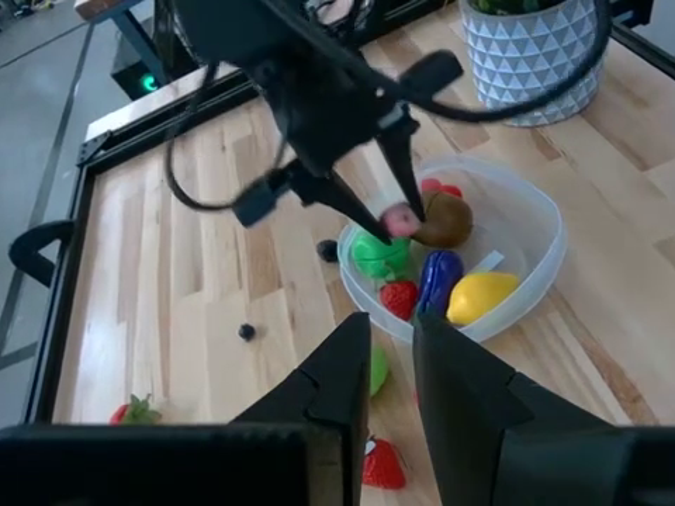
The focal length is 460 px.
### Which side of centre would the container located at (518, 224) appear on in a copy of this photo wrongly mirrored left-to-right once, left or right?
left

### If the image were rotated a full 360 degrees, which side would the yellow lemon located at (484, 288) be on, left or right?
right

